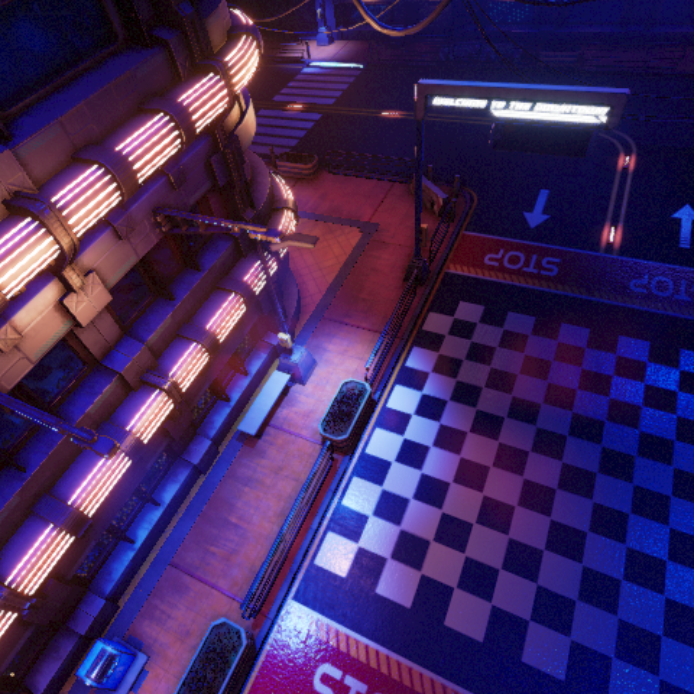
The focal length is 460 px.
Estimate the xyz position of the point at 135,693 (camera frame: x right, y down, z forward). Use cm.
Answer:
(-520, 850, 1066)

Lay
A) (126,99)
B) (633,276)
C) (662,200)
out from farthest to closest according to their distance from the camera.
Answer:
1. (662,200)
2. (633,276)
3. (126,99)

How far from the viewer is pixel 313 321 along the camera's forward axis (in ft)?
59.3

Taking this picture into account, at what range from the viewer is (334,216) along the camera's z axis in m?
22.4

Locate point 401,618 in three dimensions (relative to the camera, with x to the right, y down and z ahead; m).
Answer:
(1.36, 6.88, 11.41)

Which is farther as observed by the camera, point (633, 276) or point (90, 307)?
point (633, 276)

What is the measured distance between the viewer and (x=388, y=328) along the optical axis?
15.9 m

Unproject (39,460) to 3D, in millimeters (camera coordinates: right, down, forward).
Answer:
(-6213, 2304, 8956)

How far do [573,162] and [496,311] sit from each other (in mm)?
10773

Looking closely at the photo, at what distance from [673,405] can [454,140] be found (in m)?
17.7

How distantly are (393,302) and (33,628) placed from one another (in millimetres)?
14650

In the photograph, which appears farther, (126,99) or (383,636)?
(383,636)

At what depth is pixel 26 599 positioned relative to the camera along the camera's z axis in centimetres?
824

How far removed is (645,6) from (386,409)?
101 feet

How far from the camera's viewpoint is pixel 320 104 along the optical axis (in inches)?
1208

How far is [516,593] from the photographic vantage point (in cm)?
1156

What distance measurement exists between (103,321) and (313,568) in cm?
834

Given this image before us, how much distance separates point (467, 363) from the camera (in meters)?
16.3

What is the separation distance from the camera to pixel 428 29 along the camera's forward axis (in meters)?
34.6

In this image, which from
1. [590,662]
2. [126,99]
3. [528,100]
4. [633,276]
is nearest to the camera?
[126,99]

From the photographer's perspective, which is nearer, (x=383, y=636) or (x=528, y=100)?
(x=383, y=636)

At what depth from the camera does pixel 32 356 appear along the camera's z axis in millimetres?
8271

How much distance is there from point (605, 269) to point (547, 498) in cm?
1003
